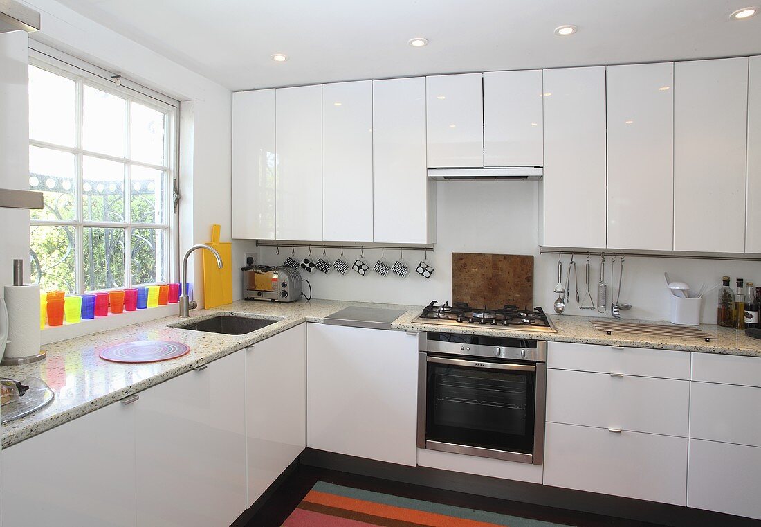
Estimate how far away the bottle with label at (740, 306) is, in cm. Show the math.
Edges: (740, 278), (739, 328)
Actual size ≈ 28.2 cm
Size in pixels = √((740 − 739)² + (328 − 278)²) = 50 px
Focal length ≈ 440 px
Depth = focal length × actual size ÷ size in pixels = 440 × 28.2 ÷ 50 = 248.2 cm
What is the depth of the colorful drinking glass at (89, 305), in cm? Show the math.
Edges: (88, 294), (87, 319)
Actual size ≈ 11.8 cm
Size in pixels = √((88 − 87)² + (319 − 294)²) = 25 px
Depth = focal length × actual size ÷ size in pixels = 440 × 11.8 ÷ 25 = 207.7 cm
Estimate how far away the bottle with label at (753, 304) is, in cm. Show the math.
Edges: (751, 286), (751, 328)
Actual size ≈ 22.5 cm
Size in pixels = 328 − 286 = 42 px
Depth = focal length × actual size ÷ size in pixels = 440 × 22.5 ÷ 42 = 235.7 cm
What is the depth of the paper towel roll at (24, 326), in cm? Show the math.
Edges: (22, 285), (22, 358)
Actual size ≈ 26.1 cm
Size in pixels = 358 − 285 = 73 px
Depth = focal length × actual size ÷ size in pixels = 440 × 26.1 ÷ 73 = 157.3 cm
